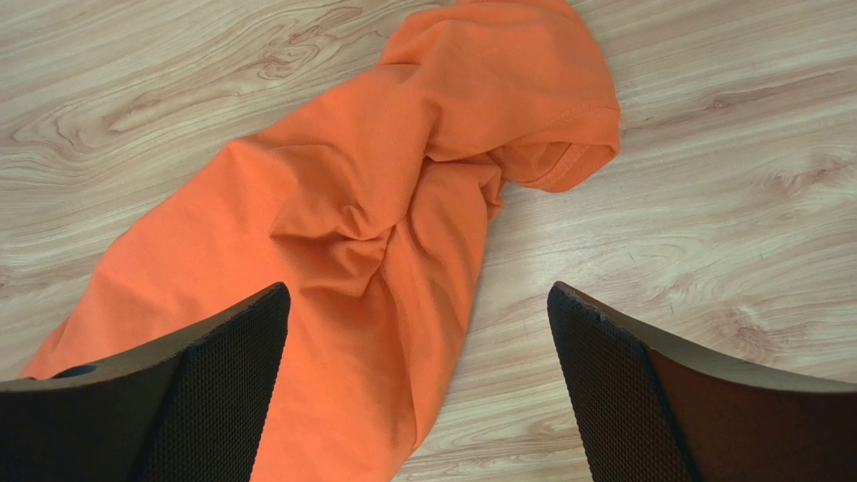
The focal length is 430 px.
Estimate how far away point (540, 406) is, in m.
0.291
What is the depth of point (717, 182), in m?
0.258
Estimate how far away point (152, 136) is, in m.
0.311
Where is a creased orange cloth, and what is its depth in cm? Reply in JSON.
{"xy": [340, 205], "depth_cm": 26.6}
